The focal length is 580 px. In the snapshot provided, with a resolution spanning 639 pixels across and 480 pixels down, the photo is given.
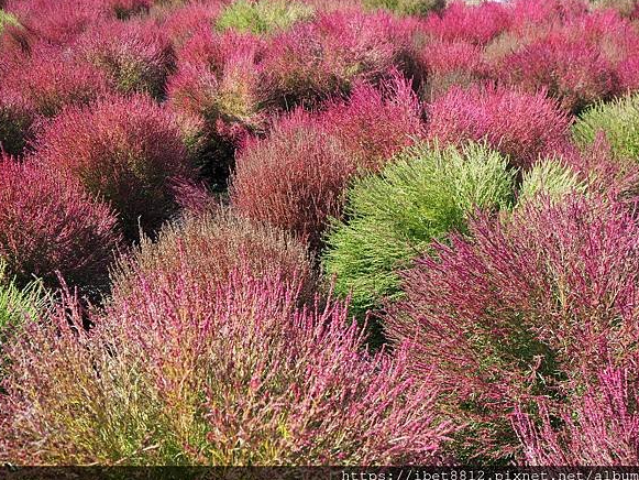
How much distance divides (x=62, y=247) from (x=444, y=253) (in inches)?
84.5

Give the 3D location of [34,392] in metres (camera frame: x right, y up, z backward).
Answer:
(-0.83, -0.45, -1.70)

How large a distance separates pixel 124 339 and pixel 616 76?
661cm

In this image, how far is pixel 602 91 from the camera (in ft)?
21.2

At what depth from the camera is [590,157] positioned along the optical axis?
4.16 metres

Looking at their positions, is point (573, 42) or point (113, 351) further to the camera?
point (573, 42)

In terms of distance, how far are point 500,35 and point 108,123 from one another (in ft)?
20.0

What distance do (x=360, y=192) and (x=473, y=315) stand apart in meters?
1.61

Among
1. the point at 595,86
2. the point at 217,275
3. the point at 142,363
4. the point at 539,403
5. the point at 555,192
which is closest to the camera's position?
the point at 142,363

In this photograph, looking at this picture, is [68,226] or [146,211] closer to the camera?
[68,226]

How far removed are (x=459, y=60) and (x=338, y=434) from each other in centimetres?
600

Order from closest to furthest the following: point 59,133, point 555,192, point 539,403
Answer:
point 539,403, point 555,192, point 59,133

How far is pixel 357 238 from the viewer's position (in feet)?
11.9

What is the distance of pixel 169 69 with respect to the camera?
7.40m

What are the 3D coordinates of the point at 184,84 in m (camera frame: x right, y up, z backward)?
(-1.40, 1.61, -6.02)

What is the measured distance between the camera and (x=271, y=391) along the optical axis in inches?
72.1

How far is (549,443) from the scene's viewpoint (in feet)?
6.26

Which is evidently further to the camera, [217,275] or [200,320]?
[217,275]

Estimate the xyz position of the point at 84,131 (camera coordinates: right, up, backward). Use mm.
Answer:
(-1749, 805, -4330)

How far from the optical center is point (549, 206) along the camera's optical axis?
2.84 metres

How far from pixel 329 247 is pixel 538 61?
12.9 ft

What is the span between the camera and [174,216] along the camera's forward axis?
4713 millimetres

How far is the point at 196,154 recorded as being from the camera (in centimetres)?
554
